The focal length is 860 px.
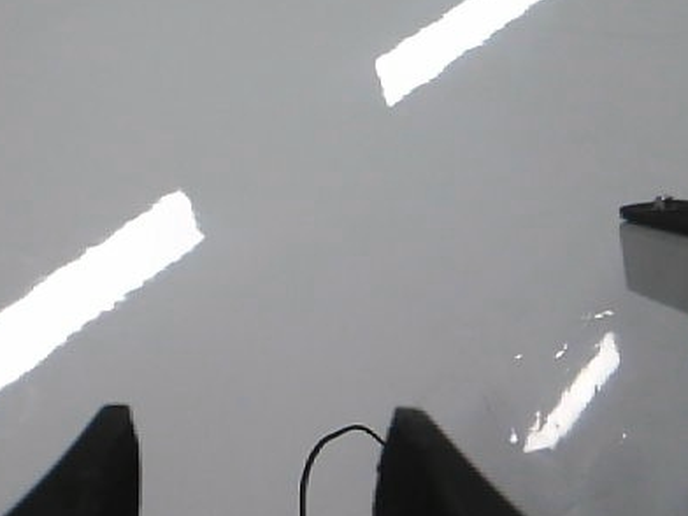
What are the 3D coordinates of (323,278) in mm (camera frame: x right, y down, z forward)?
(-10, 10, 413)

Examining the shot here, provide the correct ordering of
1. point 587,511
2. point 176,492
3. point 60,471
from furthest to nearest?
point 587,511 → point 176,492 → point 60,471

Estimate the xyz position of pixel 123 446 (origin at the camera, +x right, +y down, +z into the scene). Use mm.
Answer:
(-25, 22, 99)

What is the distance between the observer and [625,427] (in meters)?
0.408

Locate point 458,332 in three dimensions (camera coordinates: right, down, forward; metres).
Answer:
(0.053, 0.035, 0.416)

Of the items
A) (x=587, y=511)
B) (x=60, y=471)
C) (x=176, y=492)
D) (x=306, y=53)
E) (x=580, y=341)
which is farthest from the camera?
(x=306, y=53)

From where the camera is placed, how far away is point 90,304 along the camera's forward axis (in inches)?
14.71

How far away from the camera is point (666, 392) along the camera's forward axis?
42.4 centimetres

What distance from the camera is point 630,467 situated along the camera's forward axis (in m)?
0.397

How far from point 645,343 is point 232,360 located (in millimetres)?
201

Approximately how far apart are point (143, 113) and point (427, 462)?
0.368 metres

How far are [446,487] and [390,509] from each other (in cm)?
1.6

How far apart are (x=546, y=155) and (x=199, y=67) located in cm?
19.8

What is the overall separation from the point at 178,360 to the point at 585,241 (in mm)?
223

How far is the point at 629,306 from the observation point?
448 mm

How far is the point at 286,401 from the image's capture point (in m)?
0.375

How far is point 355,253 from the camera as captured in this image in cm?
42.5

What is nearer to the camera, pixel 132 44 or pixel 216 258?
pixel 216 258

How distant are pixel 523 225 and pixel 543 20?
160 mm

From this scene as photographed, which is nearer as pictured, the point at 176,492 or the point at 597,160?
the point at 176,492

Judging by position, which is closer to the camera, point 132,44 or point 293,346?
point 293,346

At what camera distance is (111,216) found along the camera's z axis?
0.400m

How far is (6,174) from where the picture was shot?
0.396 meters
